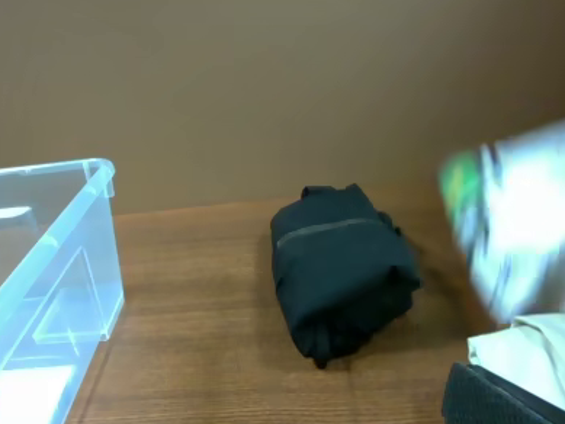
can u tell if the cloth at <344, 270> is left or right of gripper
right
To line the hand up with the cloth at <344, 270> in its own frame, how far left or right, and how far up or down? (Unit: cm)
8.3 cm right; 11.1 cm down
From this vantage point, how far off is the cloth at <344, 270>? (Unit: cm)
34.3 cm
